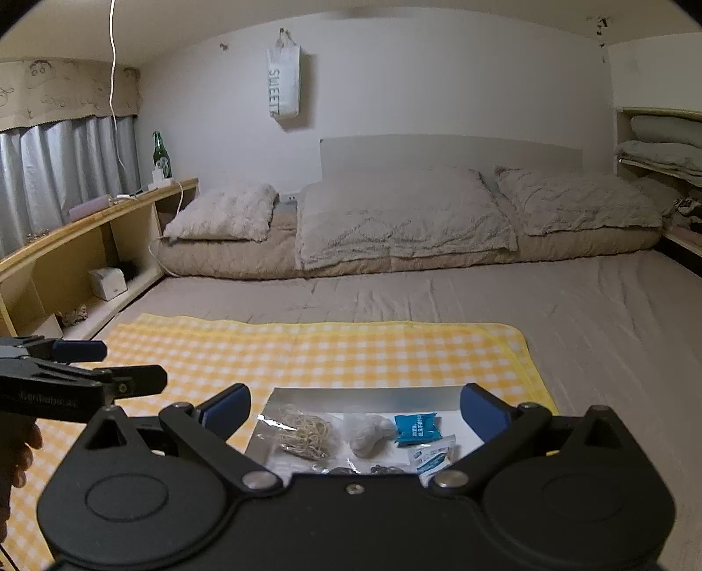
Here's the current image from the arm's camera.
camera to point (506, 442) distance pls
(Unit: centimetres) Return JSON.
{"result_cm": 6.8}
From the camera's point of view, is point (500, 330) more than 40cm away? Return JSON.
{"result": true}
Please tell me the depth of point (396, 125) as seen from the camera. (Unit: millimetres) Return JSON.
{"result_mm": 1150}
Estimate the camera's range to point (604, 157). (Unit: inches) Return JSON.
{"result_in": 43.7}
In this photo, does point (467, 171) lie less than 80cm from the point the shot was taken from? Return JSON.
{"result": false}
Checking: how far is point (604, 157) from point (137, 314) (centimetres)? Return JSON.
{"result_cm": 199.0}
